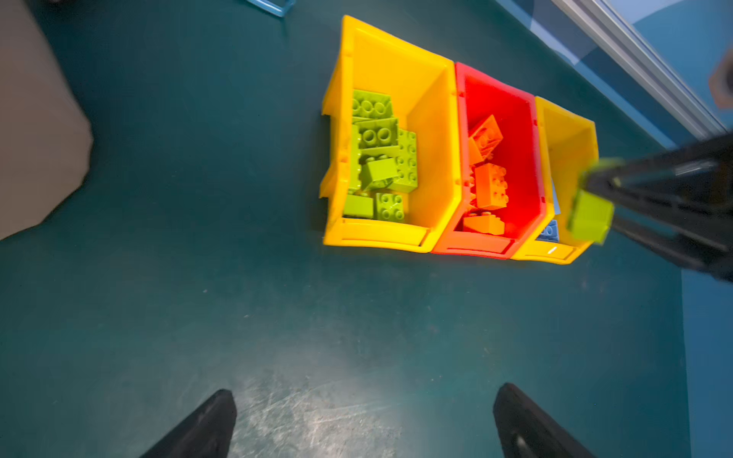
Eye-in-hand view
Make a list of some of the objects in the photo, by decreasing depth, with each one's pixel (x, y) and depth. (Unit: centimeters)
- yellow plastic bin: [568, 146]; 36.3 cm
- blue toy brick: [550, 233]; 35.4 cm
- orange toy brick: [485, 137]; 30.4 cm
- orange toy brick: [491, 186]; 30.0 cm
- red plastic bin: [481, 95]; 29.4 cm
- orange toy brick: [486, 222]; 29.2 cm
- yellow plastic bin: [420, 83]; 27.6 cm

